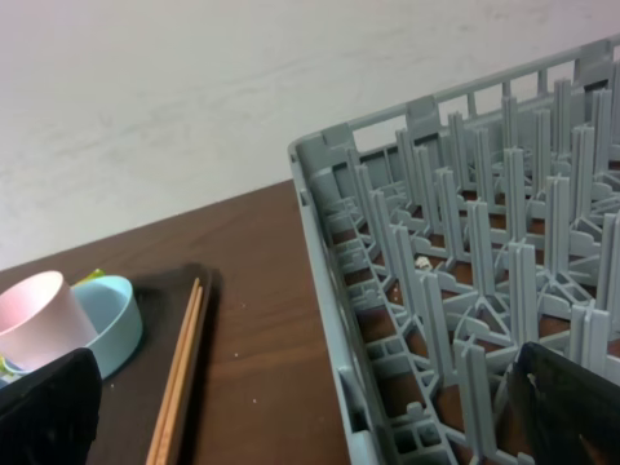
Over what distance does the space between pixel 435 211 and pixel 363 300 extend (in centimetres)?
12.2

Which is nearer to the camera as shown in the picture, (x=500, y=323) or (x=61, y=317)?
(x=500, y=323)

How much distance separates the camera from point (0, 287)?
59.5 cm

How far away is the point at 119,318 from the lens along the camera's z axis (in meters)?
0.359

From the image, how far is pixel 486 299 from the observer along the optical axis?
0.986 feet

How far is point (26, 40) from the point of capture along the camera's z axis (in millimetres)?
505

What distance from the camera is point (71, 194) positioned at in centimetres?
60.1

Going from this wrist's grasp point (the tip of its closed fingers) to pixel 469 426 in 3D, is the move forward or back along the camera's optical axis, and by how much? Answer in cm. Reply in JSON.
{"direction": "forward", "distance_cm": 12.3}

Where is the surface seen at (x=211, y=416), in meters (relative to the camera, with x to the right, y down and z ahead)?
(-0.072, 0.134, 0.301)

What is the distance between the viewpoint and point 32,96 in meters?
0.535

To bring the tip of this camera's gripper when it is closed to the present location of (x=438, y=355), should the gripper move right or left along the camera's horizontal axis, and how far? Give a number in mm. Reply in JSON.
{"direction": "right", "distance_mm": 80}

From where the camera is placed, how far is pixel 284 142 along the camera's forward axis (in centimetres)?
59.3

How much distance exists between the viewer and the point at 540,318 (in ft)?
0.924

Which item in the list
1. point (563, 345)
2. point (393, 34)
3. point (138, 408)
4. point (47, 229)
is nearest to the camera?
point (563, 345)

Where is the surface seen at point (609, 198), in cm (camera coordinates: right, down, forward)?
(24.8, -2.8, 35.1)

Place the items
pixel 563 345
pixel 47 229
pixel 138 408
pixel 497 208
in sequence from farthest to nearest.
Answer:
pixel 47 229
pixel 497 208
pixel 138 408
pixel 563 345

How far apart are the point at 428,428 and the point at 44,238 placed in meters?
0.627

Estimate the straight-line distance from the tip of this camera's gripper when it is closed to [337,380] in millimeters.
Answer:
86

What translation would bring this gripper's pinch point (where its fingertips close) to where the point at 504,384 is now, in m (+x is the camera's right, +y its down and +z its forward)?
(0.117, 0.055, 0.154)

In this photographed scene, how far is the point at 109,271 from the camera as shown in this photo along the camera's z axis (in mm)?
537

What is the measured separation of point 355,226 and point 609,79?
0.948 feet

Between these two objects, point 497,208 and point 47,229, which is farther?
point 47,229

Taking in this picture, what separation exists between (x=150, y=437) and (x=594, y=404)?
30.3 centimetres

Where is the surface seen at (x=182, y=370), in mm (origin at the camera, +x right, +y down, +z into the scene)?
(-103, 112, 337)

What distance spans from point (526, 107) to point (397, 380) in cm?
33.7

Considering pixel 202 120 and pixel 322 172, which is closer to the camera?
pixel 322 172

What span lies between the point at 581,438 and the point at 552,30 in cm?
62.9
